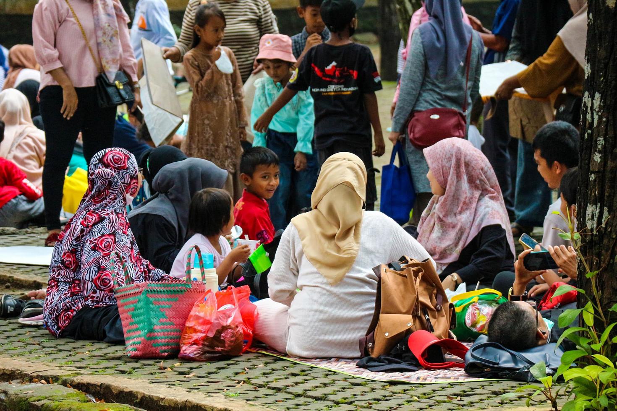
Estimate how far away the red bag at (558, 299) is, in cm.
980.5
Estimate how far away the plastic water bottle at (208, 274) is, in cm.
989.1
